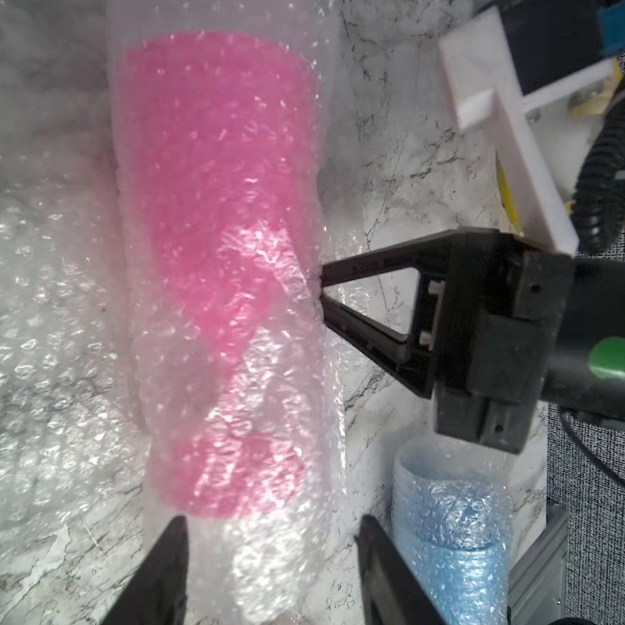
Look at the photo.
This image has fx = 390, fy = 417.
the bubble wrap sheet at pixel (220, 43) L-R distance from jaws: 1.7 cm to the left
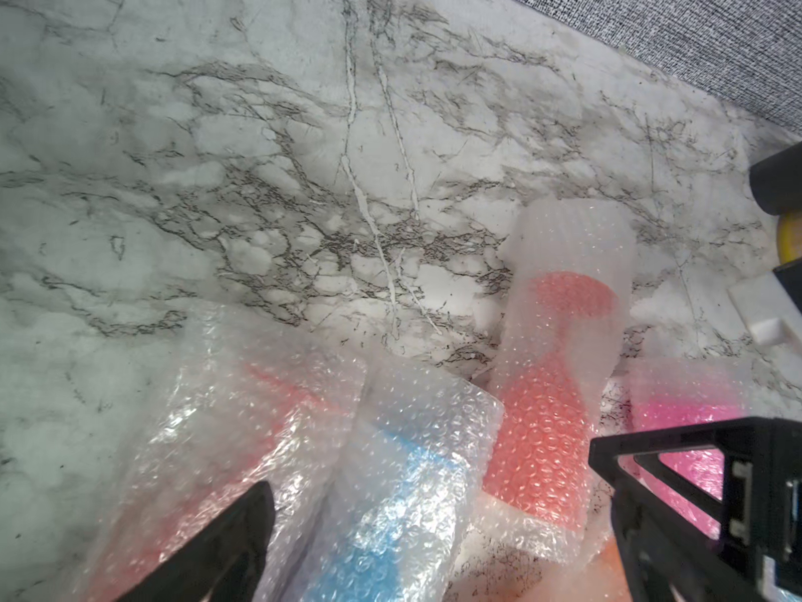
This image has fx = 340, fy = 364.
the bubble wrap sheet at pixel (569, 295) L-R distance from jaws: 10.3 cm to the right
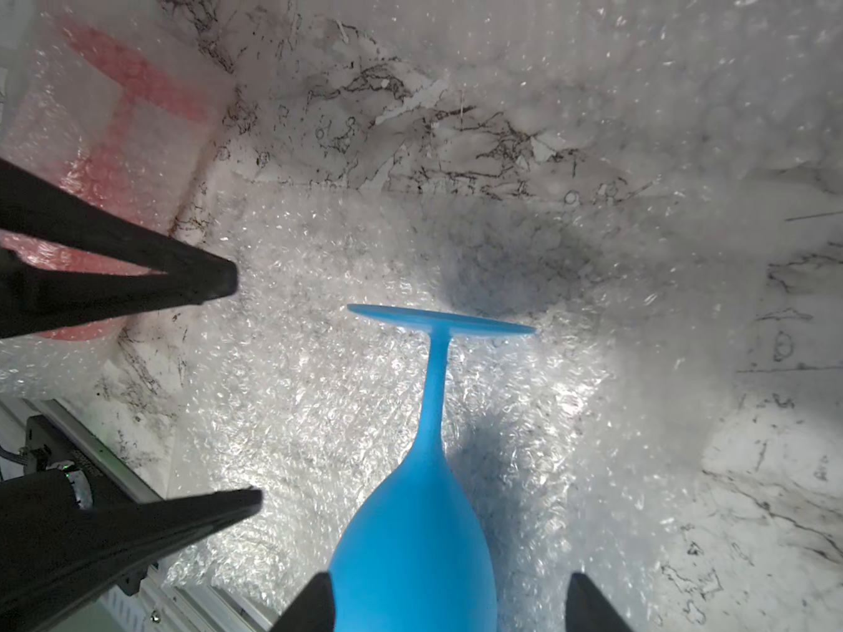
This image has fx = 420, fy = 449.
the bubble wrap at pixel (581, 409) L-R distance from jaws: 5.8 cm to the right
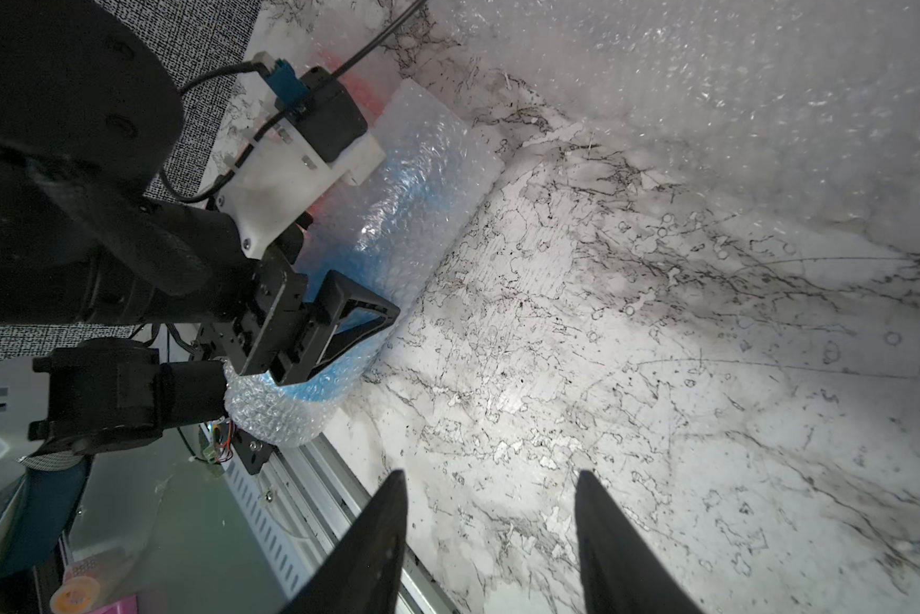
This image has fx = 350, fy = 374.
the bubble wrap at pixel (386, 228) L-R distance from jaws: 7.3 cm to the left
